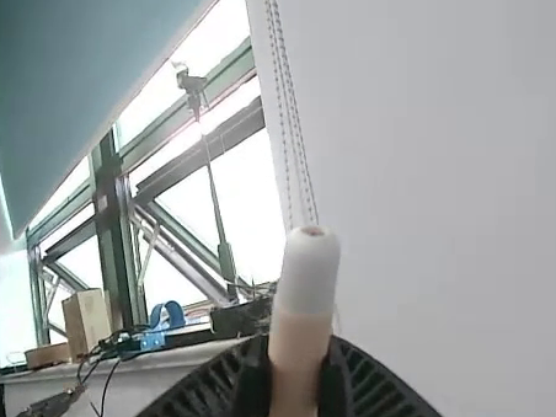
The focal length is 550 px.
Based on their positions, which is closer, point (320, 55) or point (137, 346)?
point (320, 55)

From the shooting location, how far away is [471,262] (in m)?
0.525

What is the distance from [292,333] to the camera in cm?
12.0

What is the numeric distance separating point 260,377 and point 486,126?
1.520ft

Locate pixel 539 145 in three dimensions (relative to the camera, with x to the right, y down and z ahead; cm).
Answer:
(23.1, -5.6, 47.6)

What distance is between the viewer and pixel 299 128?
0.736 meters

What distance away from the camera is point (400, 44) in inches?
23.82

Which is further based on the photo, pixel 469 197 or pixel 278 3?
pixel 278 3

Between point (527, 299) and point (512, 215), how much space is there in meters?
0.077

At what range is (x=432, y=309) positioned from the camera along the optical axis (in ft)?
1.845

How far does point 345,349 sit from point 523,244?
42.1cm

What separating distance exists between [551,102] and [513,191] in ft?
0.272

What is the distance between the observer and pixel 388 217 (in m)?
0.613

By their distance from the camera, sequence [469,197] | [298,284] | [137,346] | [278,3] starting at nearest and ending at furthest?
[298,284], [469,197], [278,3], [137,346]

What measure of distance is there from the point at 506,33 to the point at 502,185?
142 mm

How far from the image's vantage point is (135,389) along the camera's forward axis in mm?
1173

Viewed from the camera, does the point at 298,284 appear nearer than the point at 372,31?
Yes

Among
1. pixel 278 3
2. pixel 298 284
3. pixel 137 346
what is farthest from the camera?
pixel 137 346

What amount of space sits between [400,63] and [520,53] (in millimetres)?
138

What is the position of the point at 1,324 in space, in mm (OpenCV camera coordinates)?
(-1049, 444, 2213)

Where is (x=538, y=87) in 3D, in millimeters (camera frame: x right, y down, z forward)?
(231, -108, 482)

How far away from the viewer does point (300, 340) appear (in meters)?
0.120

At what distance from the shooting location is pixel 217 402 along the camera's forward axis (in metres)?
0.101
